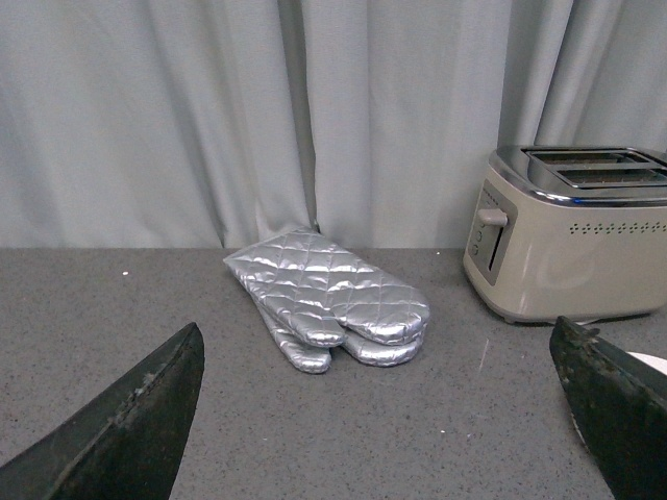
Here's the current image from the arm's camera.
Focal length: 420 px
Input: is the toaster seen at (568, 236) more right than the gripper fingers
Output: Yes.
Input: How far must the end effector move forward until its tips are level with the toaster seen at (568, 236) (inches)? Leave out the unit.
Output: 12.4
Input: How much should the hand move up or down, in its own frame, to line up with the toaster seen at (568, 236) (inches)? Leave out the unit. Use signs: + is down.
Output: 5.4
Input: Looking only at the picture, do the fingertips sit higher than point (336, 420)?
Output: Yes.
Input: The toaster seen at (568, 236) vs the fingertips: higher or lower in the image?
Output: Higher.
